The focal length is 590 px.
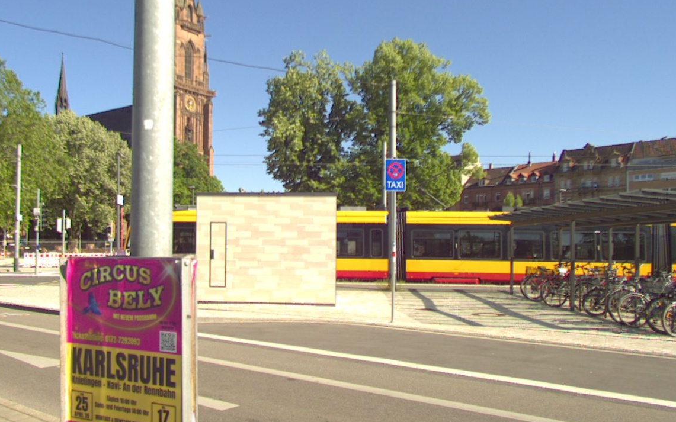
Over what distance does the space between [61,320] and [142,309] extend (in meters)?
2.23

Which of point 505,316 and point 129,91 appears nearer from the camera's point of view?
point 129,91

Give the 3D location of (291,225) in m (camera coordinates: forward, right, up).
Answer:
(15.28, -1.22, -0.37)

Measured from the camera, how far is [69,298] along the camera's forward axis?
16.7 metres

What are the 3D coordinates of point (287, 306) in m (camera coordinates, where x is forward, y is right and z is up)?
(15.09, -1.32, -2.38)

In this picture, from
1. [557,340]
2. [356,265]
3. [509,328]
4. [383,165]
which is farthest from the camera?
[383,165]

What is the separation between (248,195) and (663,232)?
20.3 metres

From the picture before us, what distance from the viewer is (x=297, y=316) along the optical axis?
12869mm

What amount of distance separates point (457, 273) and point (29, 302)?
58.9 feet

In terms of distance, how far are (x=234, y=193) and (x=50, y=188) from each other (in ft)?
154

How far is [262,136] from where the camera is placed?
60185mm

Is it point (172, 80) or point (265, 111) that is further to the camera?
point (265, 111)

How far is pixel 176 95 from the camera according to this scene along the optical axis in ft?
8.61

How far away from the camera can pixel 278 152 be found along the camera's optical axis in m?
53.9

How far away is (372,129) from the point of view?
53.3 metres

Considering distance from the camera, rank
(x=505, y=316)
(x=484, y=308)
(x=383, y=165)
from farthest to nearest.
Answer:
(x=383, y=165)
(x=484, y=308)
(x=505, y=316)

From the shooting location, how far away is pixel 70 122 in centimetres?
6252

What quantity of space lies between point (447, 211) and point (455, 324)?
1642cm

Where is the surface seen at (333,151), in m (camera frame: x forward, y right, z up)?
(53.62, -0.52, 5.13)

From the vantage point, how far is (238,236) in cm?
1519

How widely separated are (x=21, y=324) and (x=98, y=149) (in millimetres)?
55452

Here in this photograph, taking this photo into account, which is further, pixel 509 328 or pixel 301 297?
pixel 301 297

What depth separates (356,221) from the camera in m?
26.9
